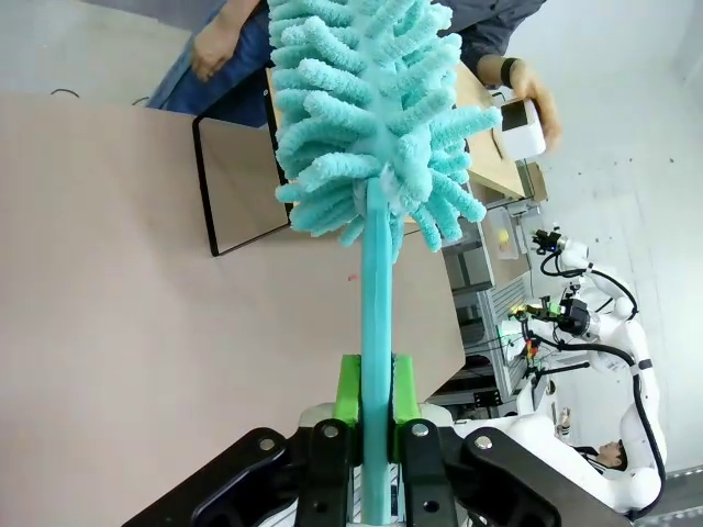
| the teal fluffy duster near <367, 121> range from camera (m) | 0.12 |
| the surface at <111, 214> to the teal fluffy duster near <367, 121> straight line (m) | 0.41 |
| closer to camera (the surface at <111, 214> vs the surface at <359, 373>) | surface at <359, 373> |
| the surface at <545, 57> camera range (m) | 2.48 |
